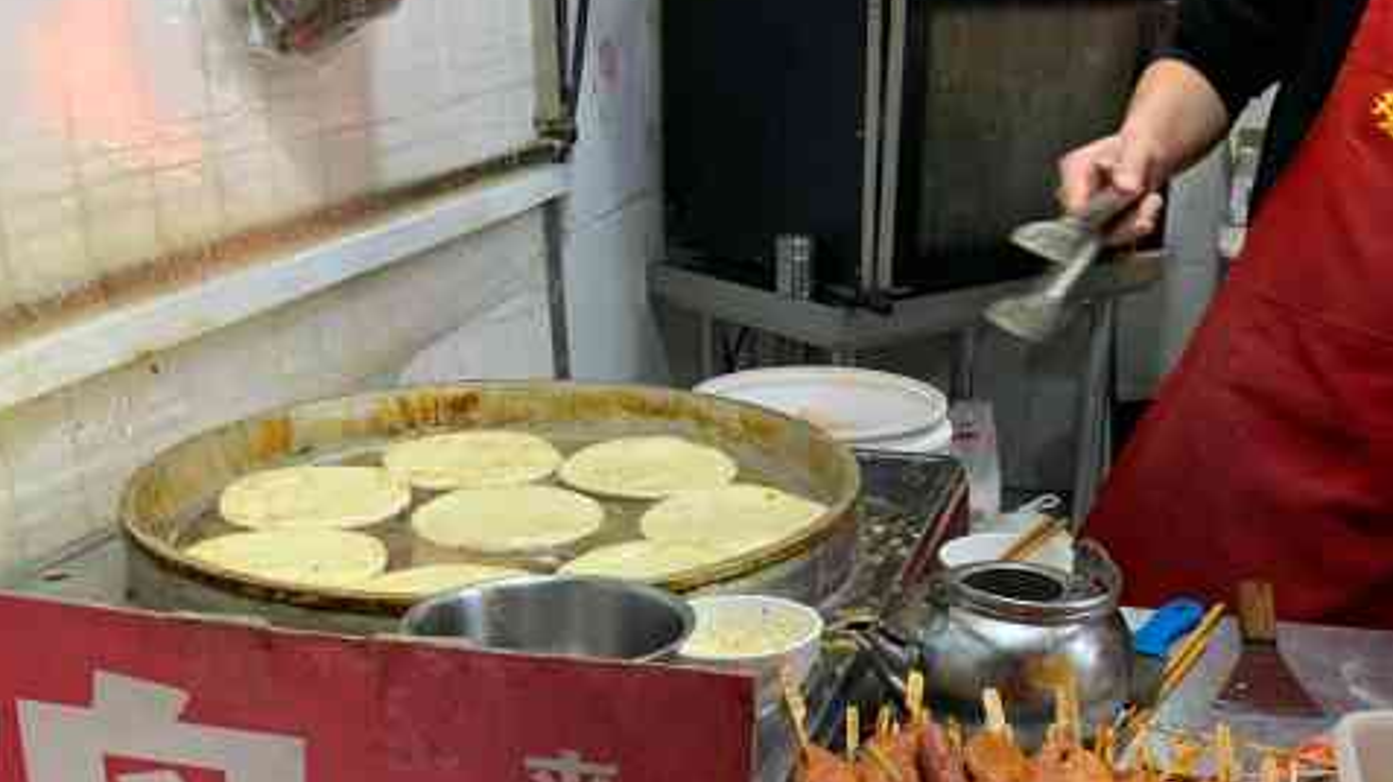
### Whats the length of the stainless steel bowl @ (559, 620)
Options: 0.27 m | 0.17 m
0.17 m

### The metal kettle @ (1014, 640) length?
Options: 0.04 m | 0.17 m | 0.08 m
0.17 m

